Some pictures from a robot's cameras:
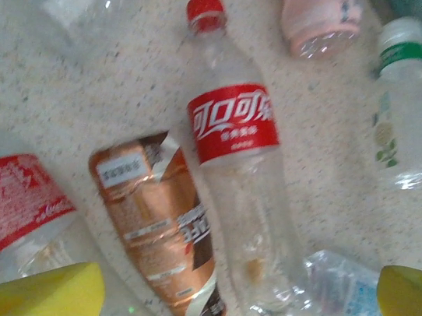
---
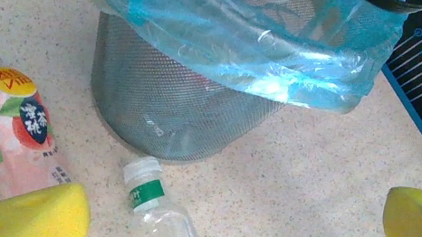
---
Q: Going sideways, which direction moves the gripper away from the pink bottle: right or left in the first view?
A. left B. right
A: A.
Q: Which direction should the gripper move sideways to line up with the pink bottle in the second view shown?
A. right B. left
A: B.
